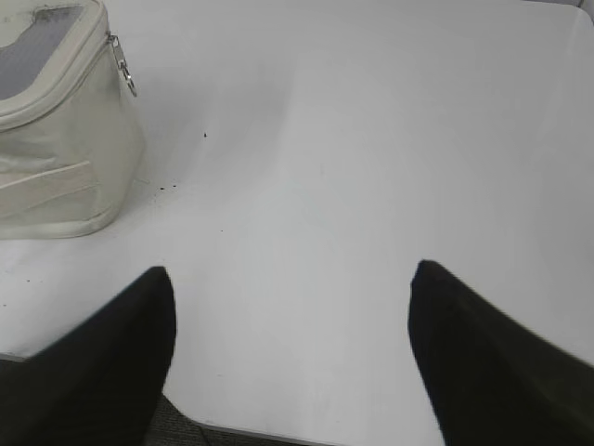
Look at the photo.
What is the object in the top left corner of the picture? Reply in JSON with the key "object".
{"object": "a pale, off-white bag or pouch with a grey mesh panel on top"}
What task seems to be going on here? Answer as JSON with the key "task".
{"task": "unclear from this one photo; the gripper is over a table and isn't holding anything visible, so it may be about to handle something nearby"}
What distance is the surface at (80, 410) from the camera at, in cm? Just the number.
7.0
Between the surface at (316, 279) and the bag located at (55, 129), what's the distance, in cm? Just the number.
22.0
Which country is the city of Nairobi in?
Nairobi is in Kenya.
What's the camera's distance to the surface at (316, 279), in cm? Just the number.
37.6
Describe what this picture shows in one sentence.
A mostly bare white tabletop is seen from above, with part of a pale zippered bag at the upper left and two dark, blurry gripper fingers at the bottom.
